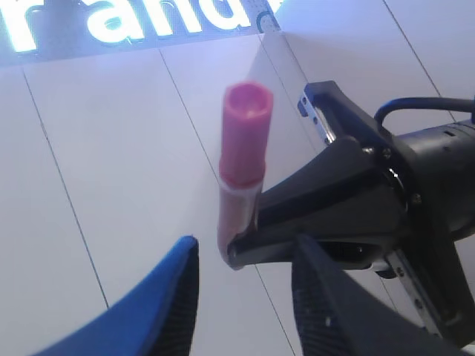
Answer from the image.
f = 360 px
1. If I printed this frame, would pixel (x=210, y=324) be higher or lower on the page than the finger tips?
lower
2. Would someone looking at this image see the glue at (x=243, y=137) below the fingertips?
no
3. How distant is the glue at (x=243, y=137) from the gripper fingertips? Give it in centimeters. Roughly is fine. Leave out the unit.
5
